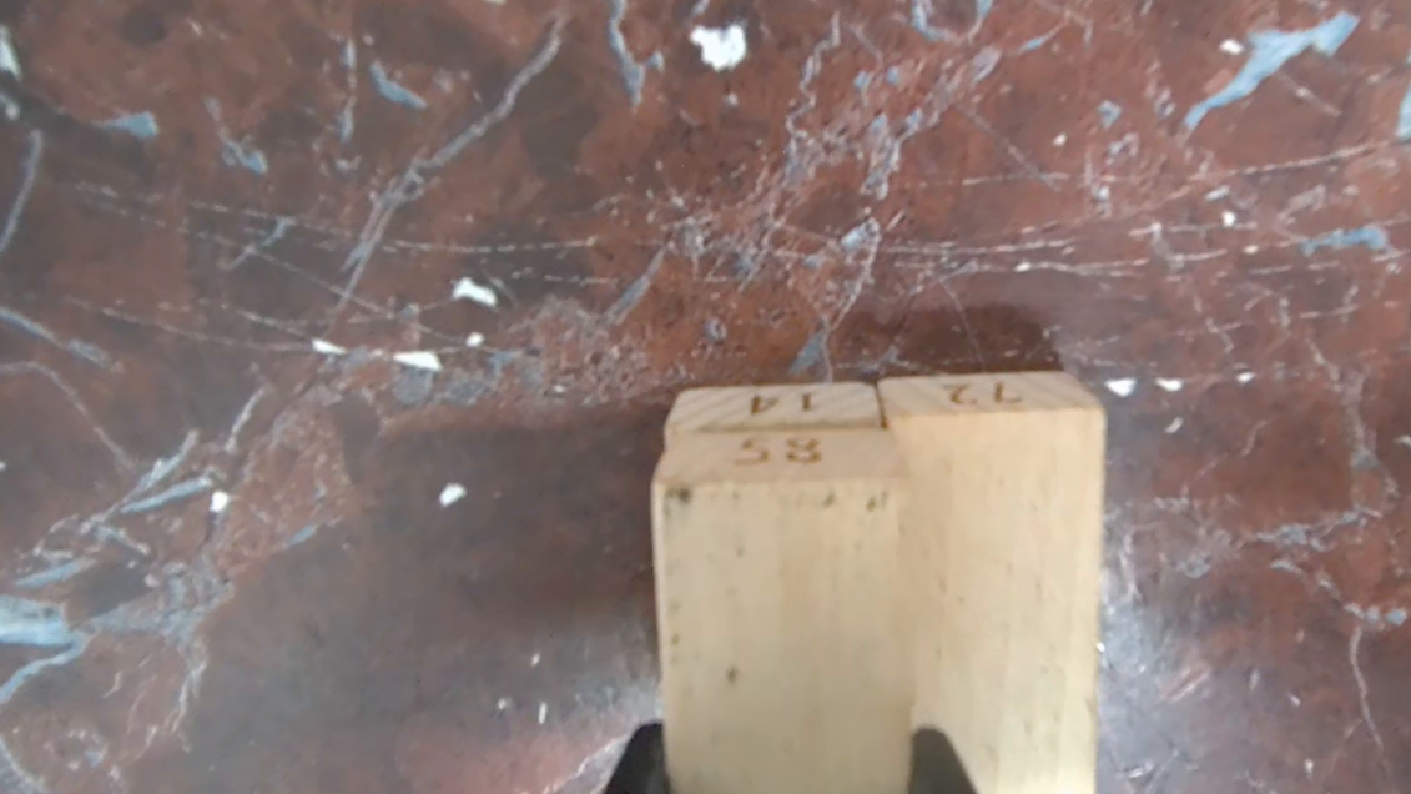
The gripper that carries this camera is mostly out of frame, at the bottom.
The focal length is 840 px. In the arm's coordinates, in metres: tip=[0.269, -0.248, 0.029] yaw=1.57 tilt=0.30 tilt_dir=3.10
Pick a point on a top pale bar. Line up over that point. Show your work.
Top pale bar: at (780, 597)
Where the gripper would land: (801, 792)
Error right in the picture ≈ -0.002 m
Error up in the picture ≈ 0.026 m
Picture right, in the arm's axes = (cos(yaw), sin(yaw)) = (cos(1.57), sin(1.57)) = (0.001, 1.000)
Picture up, in the arm's axes = (-sin(yaw), cos(yaw)) = (-1.000, 0.001)
Move = error right × picture right + error up × picture up = -0.002 × (0.001, 1.000) + 0.026 × (-1.000, 0.001) = (-0.026, -0.002) m
Goal = tip + move = (0.269, -0.248) + (-0.026, -0.002) = (0.243, -0.250) m
Distance to move = √((-0.026)² + (-0.002)²) = 0.026 m
Lined up already (within 0.02 m)? 0.026 ≥ 0.02, so no
